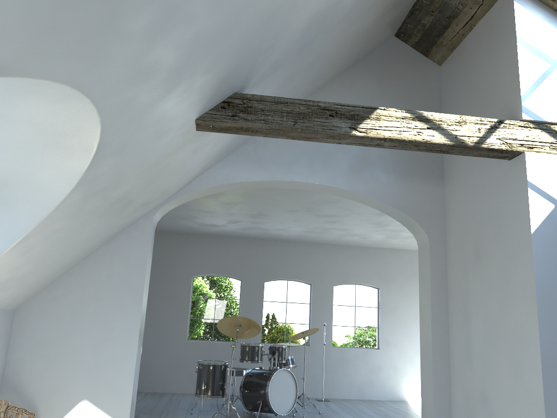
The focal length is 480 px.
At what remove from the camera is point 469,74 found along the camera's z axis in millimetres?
4389

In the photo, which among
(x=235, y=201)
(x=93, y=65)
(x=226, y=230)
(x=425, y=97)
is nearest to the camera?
(x=93, y=65)

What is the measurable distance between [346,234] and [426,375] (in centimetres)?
444

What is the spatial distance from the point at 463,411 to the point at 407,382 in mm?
5618

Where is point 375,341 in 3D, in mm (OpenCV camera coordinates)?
(1908, 2618, 9535)

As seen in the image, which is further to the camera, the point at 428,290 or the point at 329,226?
the point at 329,226

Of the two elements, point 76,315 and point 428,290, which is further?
point 428,290

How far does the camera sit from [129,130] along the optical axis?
2707 mm

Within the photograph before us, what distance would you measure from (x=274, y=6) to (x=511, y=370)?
2920 mm

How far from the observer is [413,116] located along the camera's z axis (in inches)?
135

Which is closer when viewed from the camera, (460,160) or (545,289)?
(545,289)

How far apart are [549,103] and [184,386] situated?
7.58 meters

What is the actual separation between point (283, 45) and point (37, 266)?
7.72 feet

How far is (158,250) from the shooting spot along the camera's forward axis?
9313 mm

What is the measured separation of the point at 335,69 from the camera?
4.58 m

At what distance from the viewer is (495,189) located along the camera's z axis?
3808mm

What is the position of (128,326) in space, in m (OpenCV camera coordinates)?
(-1.26, 0.99, 4.07)

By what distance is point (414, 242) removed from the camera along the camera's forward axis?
913cm

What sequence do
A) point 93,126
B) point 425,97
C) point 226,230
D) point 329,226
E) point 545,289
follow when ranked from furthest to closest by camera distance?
1. point 226,230
2. point 329,226
3. point 425,97
4. point 545,289
5. point 93,126

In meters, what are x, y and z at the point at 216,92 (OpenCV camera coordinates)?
(-0.40, -0.74, 3.09)

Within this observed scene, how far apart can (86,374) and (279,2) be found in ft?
10.5

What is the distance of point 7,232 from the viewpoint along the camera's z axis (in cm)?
290

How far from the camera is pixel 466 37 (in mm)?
4496
